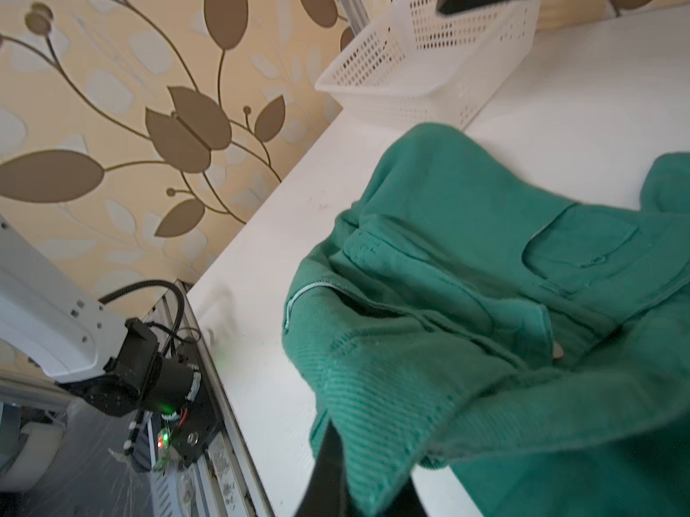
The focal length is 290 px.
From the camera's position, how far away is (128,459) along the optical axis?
1.368ft

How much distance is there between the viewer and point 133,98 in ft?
1.795

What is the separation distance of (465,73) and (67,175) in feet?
2.206

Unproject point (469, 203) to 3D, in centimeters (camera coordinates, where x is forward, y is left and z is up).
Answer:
(30.0, -13.3, 5.5)

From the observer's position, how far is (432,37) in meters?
0.581

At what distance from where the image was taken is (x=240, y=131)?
2.194 ft

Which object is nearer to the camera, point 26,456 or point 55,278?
point 55,278

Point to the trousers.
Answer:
(517,313)

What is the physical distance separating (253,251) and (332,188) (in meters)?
0.188

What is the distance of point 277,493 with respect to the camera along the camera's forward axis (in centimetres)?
29.2

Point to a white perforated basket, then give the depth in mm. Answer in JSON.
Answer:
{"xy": [418, 67], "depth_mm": 596}

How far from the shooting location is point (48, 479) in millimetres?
524

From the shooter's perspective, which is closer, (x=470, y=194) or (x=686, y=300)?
(x=686, y=300)

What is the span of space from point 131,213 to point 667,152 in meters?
0.810

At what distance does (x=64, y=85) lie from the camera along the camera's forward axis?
49.5 cm

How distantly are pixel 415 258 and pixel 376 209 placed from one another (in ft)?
0.270

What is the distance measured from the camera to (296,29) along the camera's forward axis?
66.2 cm

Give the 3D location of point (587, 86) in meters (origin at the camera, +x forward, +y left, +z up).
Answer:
(0.341, -0.300, 0.200)

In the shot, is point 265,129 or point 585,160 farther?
point 265,129
